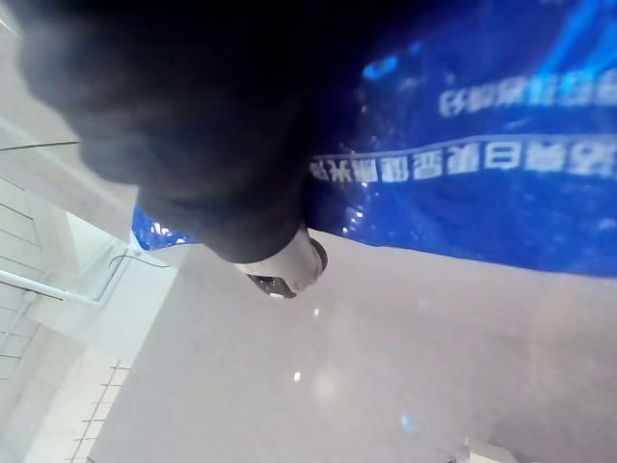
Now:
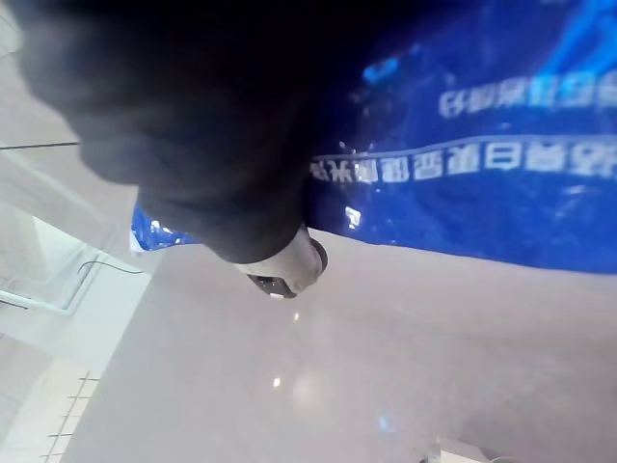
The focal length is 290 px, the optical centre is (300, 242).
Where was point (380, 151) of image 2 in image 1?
moved
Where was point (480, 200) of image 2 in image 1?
on the gripper
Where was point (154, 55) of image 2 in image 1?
on the gripper
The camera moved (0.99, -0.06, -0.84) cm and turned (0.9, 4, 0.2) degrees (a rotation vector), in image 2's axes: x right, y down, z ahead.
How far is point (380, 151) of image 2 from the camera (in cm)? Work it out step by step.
In image 1: it moved, so can't triangulate
Depth by eye ≈ 8.3 cm
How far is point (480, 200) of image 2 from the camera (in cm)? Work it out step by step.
In image 1: it moves with the camera, so can't triangulate
Depth by eye ≈ 7.0 cm
